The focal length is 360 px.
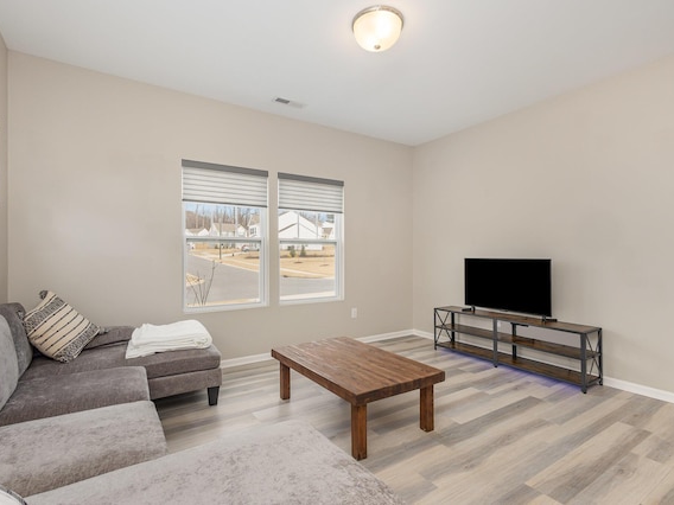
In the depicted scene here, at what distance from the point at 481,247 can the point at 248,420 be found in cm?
322

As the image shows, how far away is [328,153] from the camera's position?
450 centimetres

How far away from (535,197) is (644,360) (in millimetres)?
1757

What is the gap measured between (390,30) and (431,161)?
9.27ft

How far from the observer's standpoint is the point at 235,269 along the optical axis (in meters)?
3.97

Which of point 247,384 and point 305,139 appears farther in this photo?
point 305,139

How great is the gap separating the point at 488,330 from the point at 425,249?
54.4 inches

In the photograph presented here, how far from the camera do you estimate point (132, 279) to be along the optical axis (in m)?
3.33

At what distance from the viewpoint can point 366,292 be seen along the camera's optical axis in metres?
4.82

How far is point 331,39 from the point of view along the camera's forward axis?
2.67 m

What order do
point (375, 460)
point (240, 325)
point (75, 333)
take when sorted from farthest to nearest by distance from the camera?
point (240, 325)
point (75, 333)
point (375, 460)

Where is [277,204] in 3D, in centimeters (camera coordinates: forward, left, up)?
(413, 69, 55)

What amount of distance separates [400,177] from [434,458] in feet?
12.5

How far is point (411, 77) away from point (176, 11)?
6.34 ft

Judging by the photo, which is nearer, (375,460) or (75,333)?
(375,460)

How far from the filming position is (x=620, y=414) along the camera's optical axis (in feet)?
8.75

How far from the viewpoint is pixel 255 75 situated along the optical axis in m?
3.21

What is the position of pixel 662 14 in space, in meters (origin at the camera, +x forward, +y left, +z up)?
(2.39, -2.16, 1.58)

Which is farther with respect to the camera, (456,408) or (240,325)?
(240,325)

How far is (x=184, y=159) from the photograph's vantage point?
358 centimetres

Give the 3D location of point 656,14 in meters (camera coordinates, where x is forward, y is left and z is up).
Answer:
(2.39, -2.12, 1.58)

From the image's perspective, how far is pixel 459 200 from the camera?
15.2ft

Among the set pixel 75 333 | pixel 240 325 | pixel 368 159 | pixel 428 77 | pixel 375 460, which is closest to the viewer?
pixel 375 460
